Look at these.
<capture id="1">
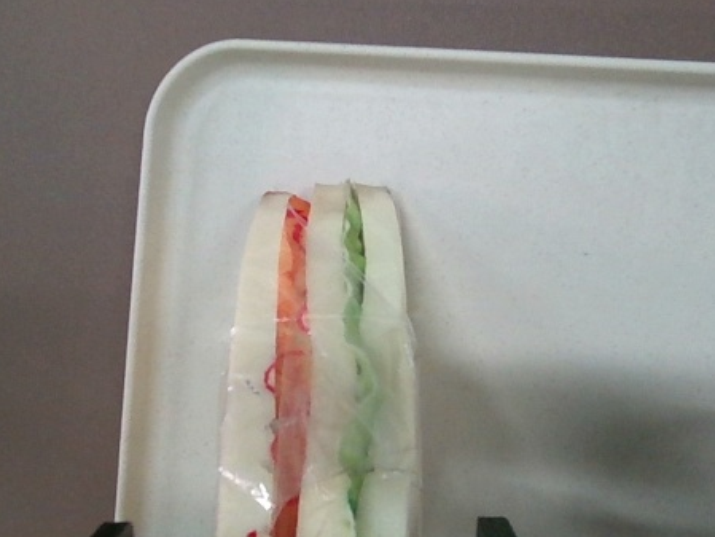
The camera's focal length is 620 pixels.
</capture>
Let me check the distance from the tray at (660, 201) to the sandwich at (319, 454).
137 mm.
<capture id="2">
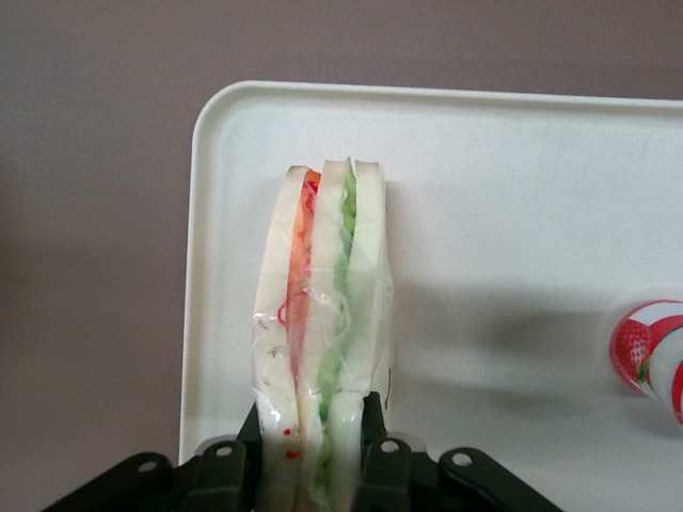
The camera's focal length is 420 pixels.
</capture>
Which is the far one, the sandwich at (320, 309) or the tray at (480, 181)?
The tray.
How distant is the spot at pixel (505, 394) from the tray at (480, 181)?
114 mm.
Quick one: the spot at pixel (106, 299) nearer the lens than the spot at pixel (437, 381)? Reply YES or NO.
NO.
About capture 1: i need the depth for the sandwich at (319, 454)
142 mm.
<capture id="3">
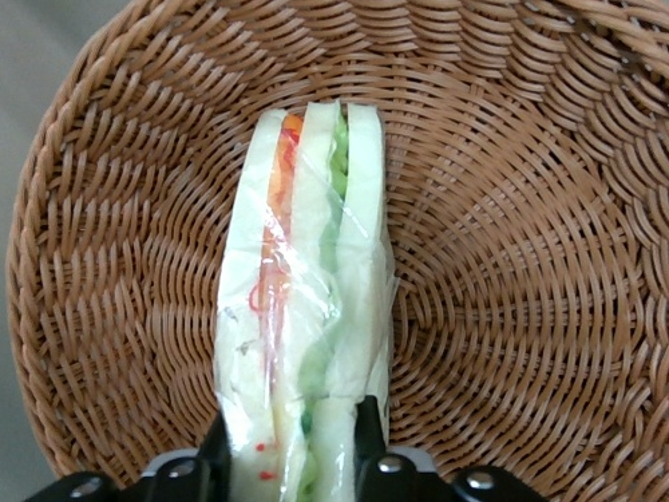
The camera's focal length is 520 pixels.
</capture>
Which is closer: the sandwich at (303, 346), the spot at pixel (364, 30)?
The sandwich at (303, 346).
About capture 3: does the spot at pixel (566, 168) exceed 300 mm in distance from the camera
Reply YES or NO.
NO.
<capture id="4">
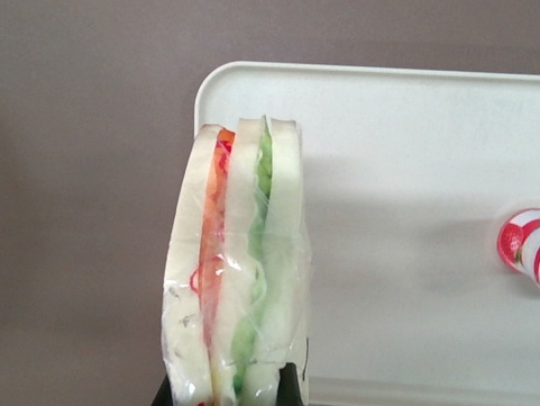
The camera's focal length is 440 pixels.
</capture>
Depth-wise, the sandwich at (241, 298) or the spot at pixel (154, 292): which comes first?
The sandwich at (241, 298).
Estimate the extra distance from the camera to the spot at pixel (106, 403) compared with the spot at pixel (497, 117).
60 mm.
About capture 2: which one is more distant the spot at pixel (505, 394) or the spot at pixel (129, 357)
The spot at pixel (129, 357).
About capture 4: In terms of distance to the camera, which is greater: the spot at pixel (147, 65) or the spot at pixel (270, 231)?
The spot at pixel (147, 65).
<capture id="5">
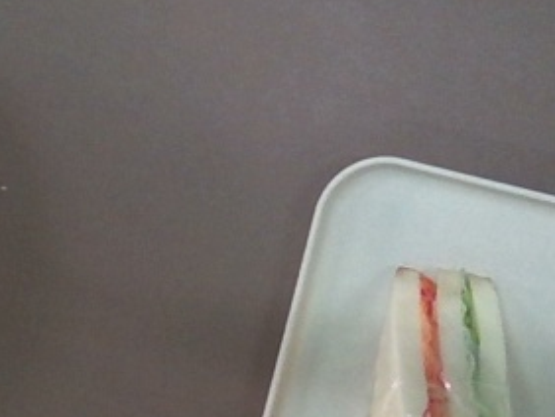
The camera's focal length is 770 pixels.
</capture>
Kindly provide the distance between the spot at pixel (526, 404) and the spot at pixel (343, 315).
97 mm.
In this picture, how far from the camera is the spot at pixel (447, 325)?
344 mm.
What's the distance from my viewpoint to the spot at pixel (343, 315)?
380 mm.
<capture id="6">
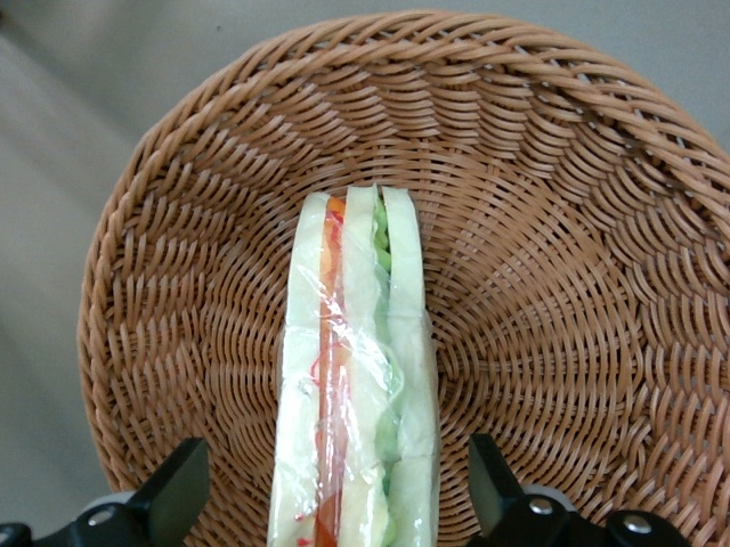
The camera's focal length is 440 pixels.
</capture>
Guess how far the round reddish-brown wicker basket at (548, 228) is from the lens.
198 mm.
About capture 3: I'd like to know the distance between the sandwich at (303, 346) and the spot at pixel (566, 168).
129 mm.
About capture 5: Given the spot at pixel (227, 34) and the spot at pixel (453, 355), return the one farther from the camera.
The spot at pixel (227, 34).
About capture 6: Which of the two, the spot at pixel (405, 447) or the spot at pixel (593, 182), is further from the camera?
The spot at pixel (593, 182).
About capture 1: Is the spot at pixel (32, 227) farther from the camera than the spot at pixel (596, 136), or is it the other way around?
The spot at pixel (32, 227).
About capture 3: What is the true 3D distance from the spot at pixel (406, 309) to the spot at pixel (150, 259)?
125 mm.
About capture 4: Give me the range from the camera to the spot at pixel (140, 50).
320 mm.
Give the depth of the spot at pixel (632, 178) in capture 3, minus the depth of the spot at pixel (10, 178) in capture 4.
-154 mm.
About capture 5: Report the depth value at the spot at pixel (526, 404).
363 mm.
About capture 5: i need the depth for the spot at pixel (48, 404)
413 mm.
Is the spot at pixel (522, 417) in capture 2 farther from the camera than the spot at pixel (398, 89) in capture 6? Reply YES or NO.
YES.
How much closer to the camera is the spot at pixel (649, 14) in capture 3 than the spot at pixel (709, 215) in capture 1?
50 mm.
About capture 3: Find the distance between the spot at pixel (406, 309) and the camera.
225 mm.
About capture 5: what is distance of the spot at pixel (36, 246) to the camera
412 mm.
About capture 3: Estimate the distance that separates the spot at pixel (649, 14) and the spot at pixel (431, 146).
86 mm.
